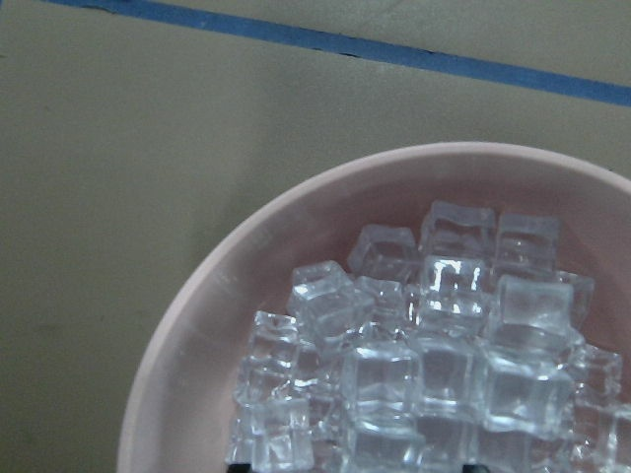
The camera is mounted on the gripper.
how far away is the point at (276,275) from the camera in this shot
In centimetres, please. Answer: The camera is 17.9 cm from the point at (276,275).
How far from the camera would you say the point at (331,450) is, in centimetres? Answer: It's 17.1 cm away.
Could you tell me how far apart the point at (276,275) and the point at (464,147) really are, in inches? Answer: roughly 3.4 in
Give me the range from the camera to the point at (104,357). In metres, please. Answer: 0.231 m, roughly.
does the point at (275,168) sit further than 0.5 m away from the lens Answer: No.
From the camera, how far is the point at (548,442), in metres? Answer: The point at (548,442) sits about 0.174 m away.
